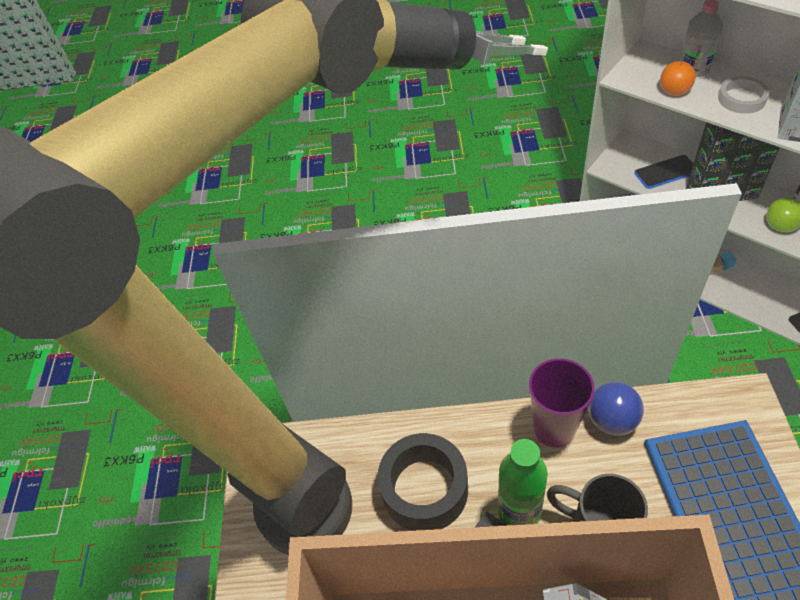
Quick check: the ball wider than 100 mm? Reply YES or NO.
NO.
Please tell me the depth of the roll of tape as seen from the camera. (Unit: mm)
884
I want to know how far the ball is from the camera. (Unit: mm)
852
